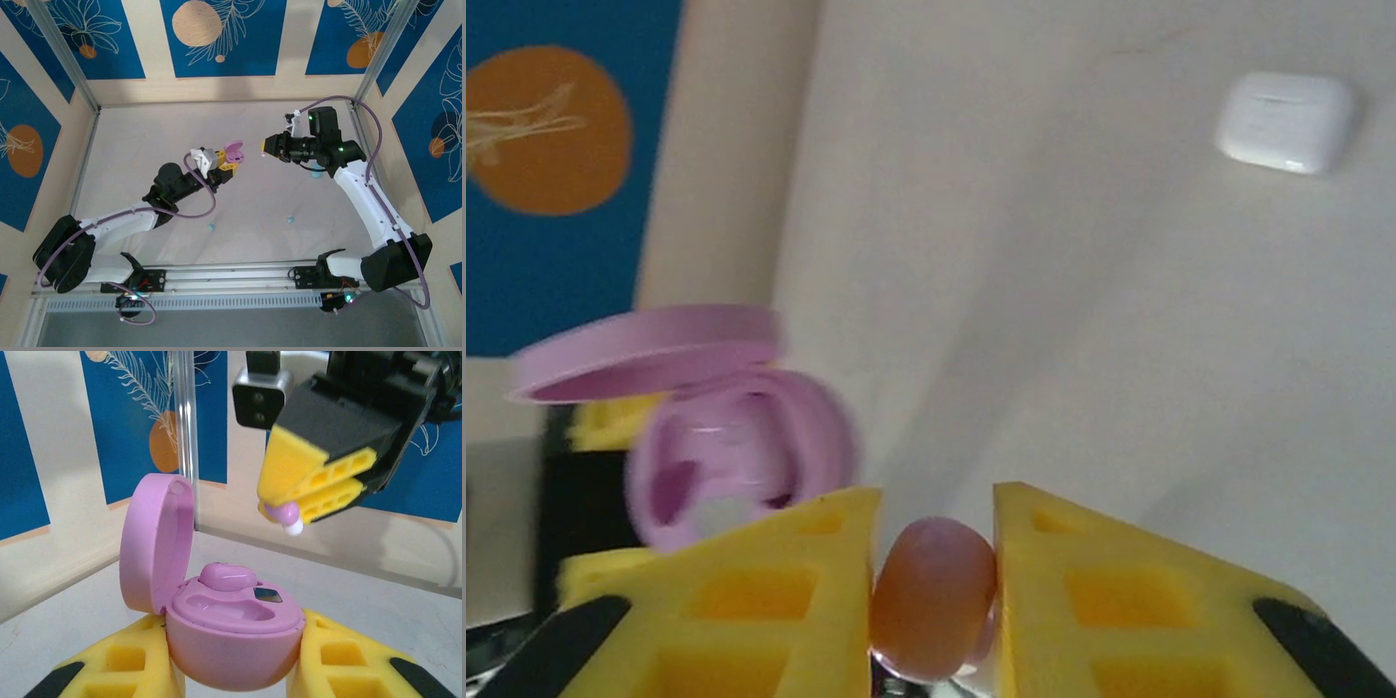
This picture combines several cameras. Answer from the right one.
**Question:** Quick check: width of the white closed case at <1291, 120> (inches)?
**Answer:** 2.3

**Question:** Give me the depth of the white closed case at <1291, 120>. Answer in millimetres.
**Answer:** 329

